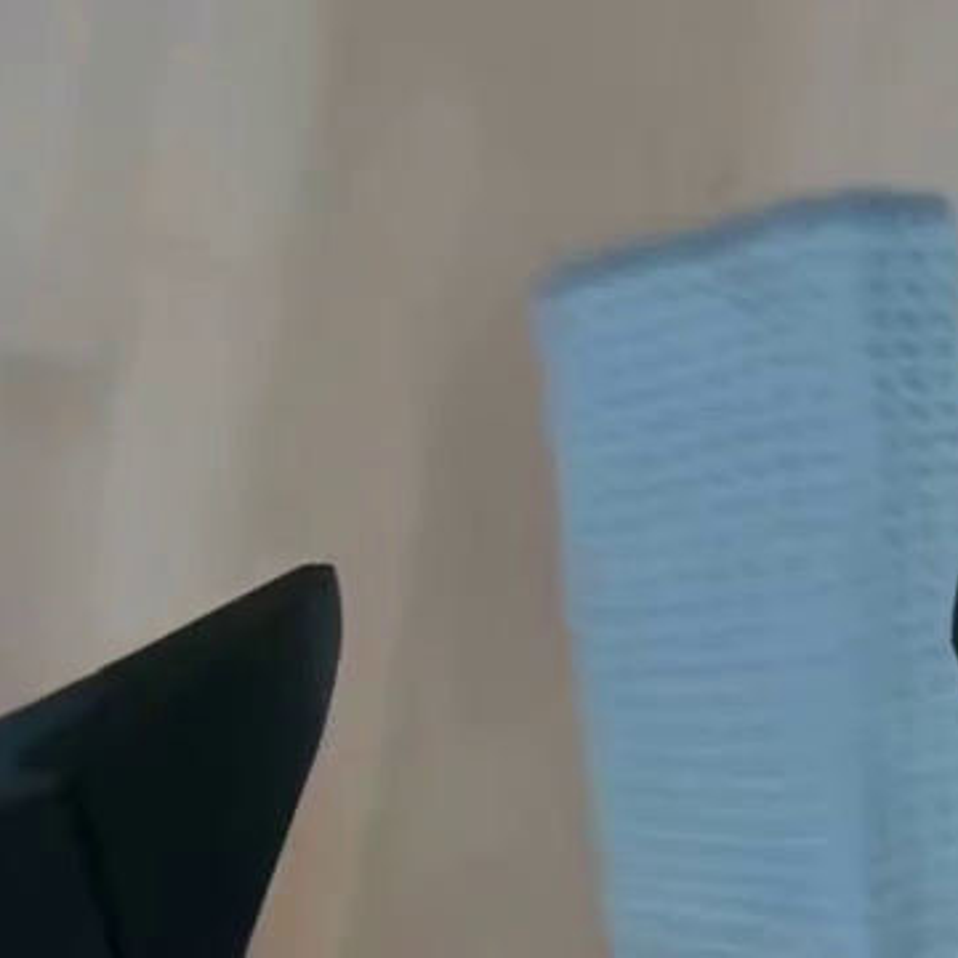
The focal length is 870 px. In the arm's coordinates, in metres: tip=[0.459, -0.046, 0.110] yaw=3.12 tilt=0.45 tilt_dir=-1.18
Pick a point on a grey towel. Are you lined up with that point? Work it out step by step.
Grey towel: pixel (791, 557)
Going straight down, the gripper lands at: (673, 582)
Gap right in the picture ≈ 0.026 m
Gap up in the picture ≈ 0.007 m
Picture right, in the arm's axes = (cos(yaw), sin(yaw)) = (cos(3.12), sin(3.12)) = (-1.000, 0.022)
Picture up, in the arm's axes = (-sin(yaw), cos(yaw)) = (-0.022, -1.000)
Move = gap right × picture right + gap up × picture up = 0.026 × (-1.000, 0.022) + 0.007 × (-0.022, -1.000) = (-0.026, -0.006) m
New position = tip + move = (0.459, -0.046) + (-0.026, -0.006) = (0.433, -0.052) m
Length of the move = √((-0.026)² + (-0.006)²) = 0.027 m
Lined up (within 0.02 m)? 0.027 ≥ 0.02, so no
